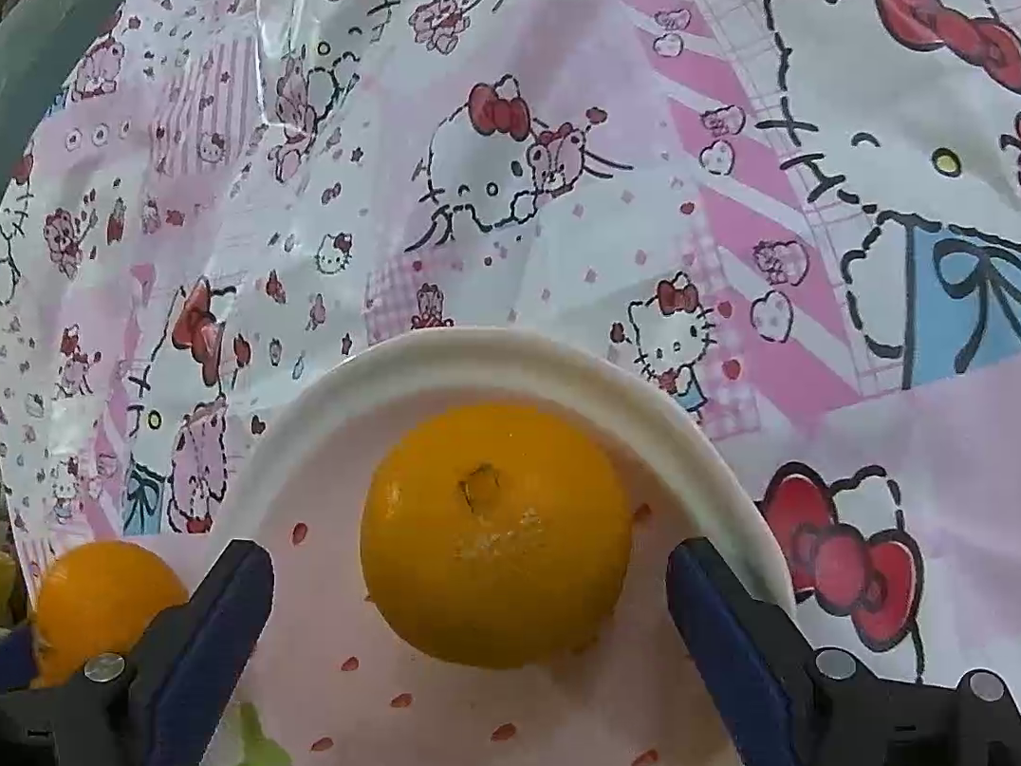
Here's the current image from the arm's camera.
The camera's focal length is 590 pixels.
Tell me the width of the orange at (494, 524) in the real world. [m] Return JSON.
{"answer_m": 0.058}
